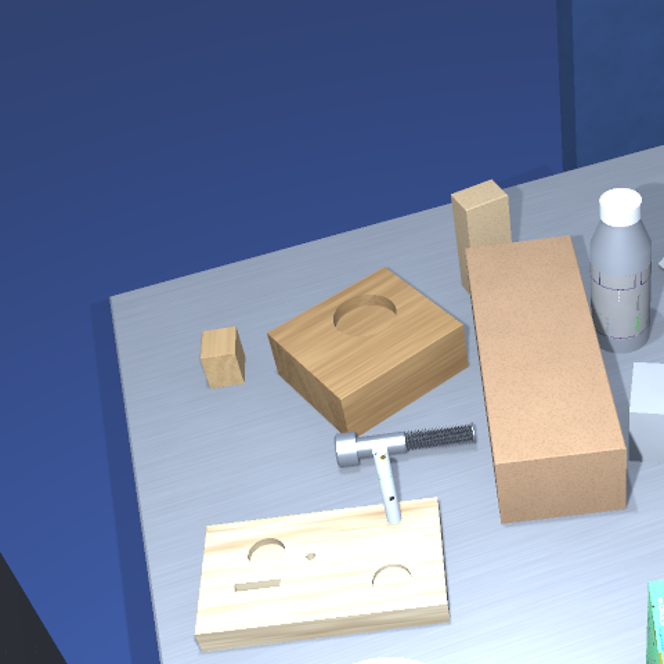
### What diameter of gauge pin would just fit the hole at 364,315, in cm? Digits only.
5.0

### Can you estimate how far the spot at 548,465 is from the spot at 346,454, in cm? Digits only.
15.7

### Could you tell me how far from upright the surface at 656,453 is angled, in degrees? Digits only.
0

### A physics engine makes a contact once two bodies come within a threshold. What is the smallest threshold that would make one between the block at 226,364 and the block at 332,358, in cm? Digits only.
2.8

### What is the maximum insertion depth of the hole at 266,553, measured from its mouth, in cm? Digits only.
0.6

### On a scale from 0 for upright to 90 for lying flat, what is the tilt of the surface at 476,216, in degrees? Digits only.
0

